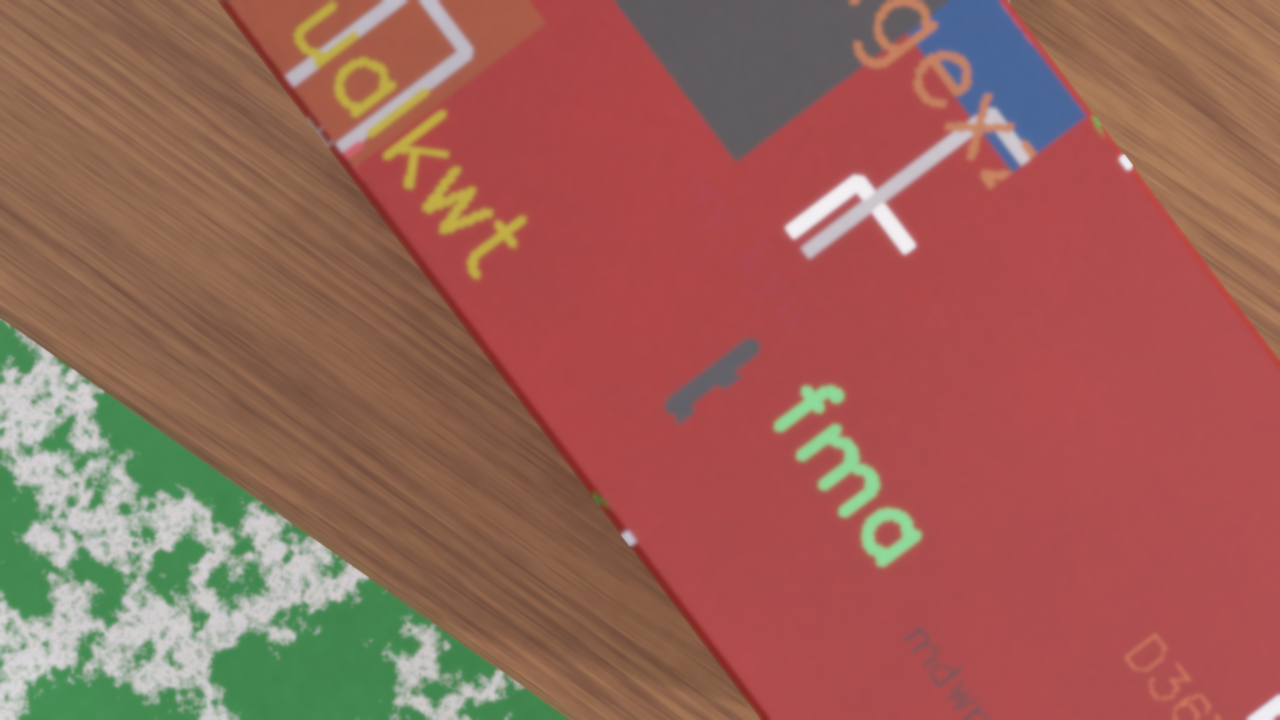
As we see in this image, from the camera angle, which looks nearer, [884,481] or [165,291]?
[884,481]

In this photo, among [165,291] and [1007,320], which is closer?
[1007,320]

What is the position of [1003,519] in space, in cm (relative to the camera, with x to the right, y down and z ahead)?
(3.4, 1.5, 17.2)

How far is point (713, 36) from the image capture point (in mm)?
172

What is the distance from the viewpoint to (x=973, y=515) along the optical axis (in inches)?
6.77

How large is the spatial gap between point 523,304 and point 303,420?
0.700 feet

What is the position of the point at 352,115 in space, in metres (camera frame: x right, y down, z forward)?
(-0.027, -0.023, 0.172)

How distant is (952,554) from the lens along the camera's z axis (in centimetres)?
17.2

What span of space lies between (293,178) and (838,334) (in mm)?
226

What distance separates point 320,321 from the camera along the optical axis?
14.83 inches

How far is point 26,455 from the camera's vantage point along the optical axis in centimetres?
101.1

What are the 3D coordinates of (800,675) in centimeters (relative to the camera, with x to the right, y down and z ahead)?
(1.5, 3.0, 17.2)

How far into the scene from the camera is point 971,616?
172 millimetres

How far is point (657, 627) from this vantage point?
377mm

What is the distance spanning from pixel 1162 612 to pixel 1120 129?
0.222m

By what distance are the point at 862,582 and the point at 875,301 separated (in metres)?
0.026

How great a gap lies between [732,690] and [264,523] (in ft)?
2.213

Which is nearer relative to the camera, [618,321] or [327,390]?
[618,321]

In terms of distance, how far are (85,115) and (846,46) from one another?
0.805 feet

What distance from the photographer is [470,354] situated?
37.7 centimetres

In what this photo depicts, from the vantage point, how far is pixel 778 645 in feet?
0.565
